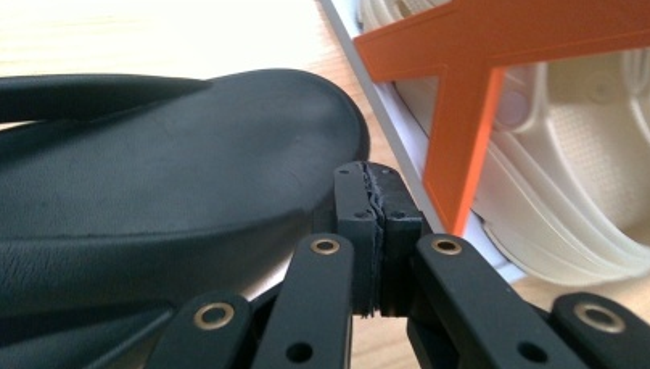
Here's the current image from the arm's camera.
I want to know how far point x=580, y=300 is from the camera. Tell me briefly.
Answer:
2.3in.
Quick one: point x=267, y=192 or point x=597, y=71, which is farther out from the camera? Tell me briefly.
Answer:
Looks like point x=597, y=71.
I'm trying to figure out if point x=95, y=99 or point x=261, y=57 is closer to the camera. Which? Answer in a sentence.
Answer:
Point x=95, y=99 is nearer.
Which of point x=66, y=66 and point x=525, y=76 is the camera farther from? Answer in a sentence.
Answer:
Point x=66, y=66 is farther.
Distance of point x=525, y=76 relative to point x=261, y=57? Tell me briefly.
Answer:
Best guess: 6.0in.
